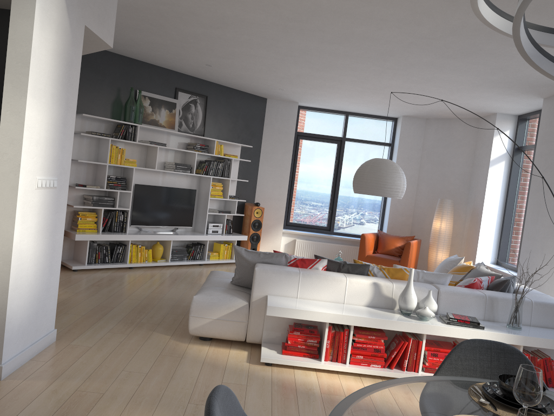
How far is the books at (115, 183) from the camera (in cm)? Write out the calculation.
Opposite edges: (106, 182), (126, 183)
Real size ≈ 28.2 cm
Size in pixels = sqrt((126 - 106)^2 + (183 - 182)^2) = 20 px
Focal length ≈ 480 px
Depth = focal length * real size / size in pixels = 480 * 28.2 / 20 = 676.8 cm
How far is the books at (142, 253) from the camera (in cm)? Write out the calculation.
Opposite edges: (141, 245), (141, 262)
Real size ≈ 25.2 cm
Size in pixels = 262 - 245 = 17 px
Depth = focal length * real size / size in pixels = 480 * 25.2 / 17 = 711.5 cm
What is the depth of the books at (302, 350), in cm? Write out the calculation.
Opposite edges: (283, 348), (318, 351)
Real size ≈ 29.3 cm
Size in pixels = sqrt((318 - 283)^2 + (351 - 348)^2) = 35 px
Depth = focal length * real size / size in pixels = 480 * 29.3 / 35 = 401.8 cm
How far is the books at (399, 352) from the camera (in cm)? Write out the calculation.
Opposite edges: (403, 336), (392, 369)
Real size ≈ 28.8 cm
Size in pixels = sqrt((403 - 392)^2 + (369 - 336)^2) = 35 px
Depth = focal length * real size / size in pixels = 480 * 28.8 / 35 = 395.0 cm
